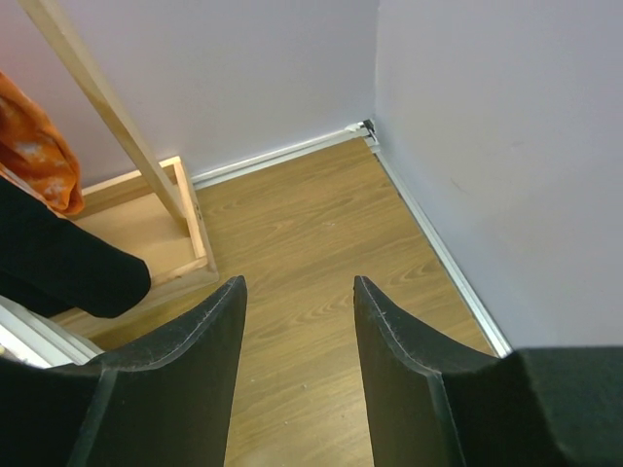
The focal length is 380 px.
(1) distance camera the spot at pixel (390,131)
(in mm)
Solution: 699 millimeters
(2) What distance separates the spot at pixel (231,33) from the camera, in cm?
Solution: 53.3 centimeters
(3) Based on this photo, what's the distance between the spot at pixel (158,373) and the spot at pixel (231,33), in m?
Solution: 0.566 meters
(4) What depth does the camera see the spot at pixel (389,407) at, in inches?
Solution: 3.2 inches
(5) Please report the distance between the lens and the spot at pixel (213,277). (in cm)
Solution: 56.9 centimeters
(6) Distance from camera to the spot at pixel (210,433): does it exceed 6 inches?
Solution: No
